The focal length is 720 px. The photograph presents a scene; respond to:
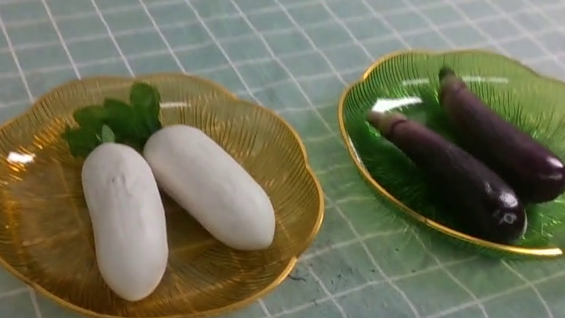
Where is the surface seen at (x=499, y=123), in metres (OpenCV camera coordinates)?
(0.179, -0.028, 0.618)

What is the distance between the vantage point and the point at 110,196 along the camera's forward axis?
46.1 centimetres

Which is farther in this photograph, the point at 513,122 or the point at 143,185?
the point at 513,122

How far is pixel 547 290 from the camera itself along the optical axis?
0.530m

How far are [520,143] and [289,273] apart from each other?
22.6 cm

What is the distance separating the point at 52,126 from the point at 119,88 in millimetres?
61

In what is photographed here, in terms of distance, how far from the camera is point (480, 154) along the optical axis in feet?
2.016

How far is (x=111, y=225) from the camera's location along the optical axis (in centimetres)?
44.9

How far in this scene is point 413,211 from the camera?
0.523m

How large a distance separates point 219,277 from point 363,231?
4.73 inches

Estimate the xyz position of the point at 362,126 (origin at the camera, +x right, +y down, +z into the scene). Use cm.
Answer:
(6.8, -2.7, 62.4)

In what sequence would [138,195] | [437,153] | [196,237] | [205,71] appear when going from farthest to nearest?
[205,71], [437,153], [196,237], [138,195]

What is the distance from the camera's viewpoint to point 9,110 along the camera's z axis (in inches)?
23.31

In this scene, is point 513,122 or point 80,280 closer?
point 80,280

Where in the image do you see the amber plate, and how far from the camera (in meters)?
(33, 225), 0.498 meters

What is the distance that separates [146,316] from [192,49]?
329 millimetres

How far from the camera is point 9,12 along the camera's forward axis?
697 mm

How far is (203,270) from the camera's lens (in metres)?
0.495
